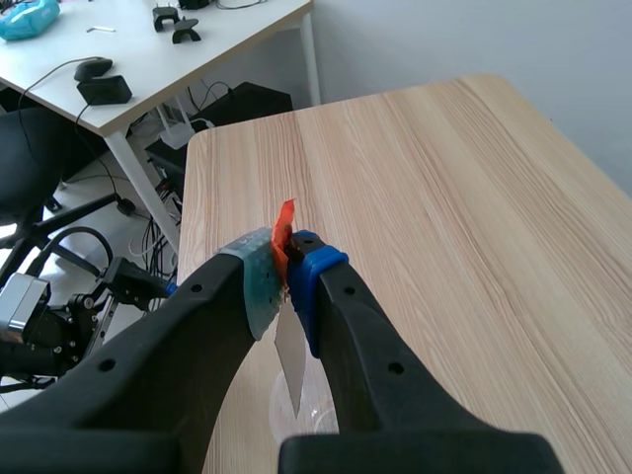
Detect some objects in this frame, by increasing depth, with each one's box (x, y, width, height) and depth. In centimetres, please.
- clear plastic cup: [269, 348, 70, 97]; 35.1 cm
- black box: [77, 75, 55, 31]; 80.0 cm
- black computer mouse: [74, 58, 39, 24]; 90.3 cm
- white desk: [0, 0, 320, 252]; 91.4 cm
- black plastic bracket: [172, 18, 29, 26]; 98.9 cm
- black office chair: [0, 108, 121, 179]; 109.8 cm
- white power adapter: [160, 122, 35, 27]; 116.4 cm

